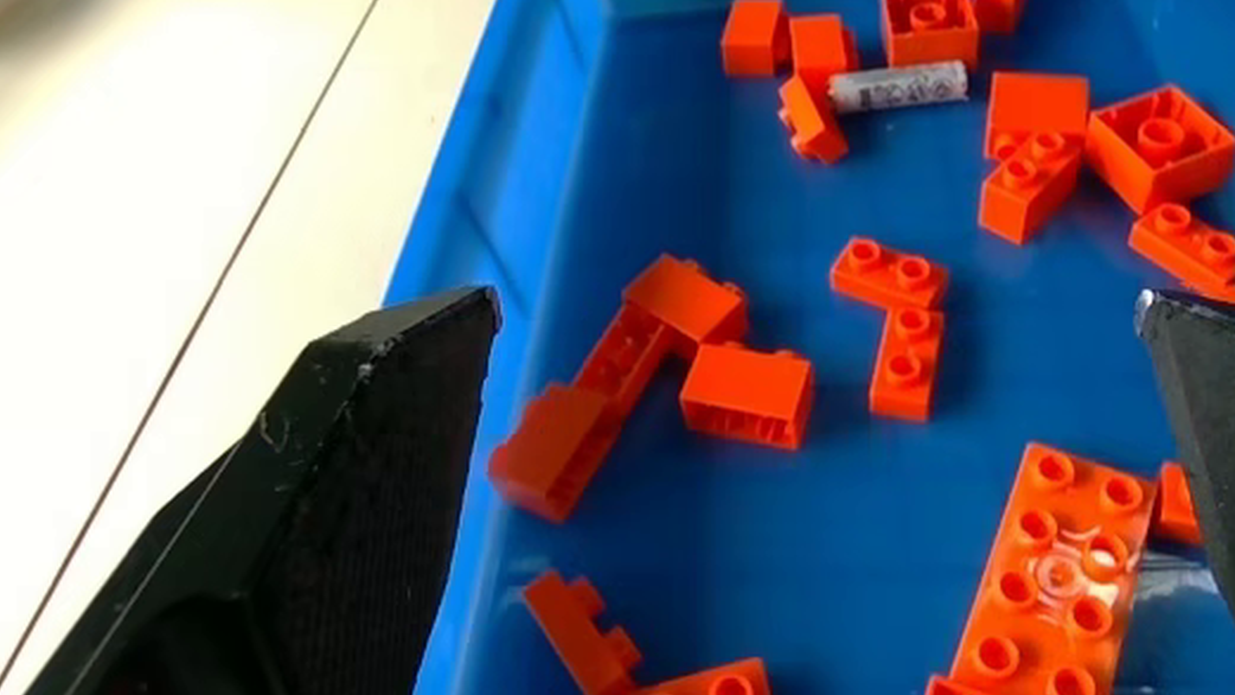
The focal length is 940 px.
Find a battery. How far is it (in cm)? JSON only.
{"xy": [899, 88], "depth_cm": 29.8}
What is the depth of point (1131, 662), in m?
0.185
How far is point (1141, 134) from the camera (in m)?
0.257
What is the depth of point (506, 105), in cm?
25.9
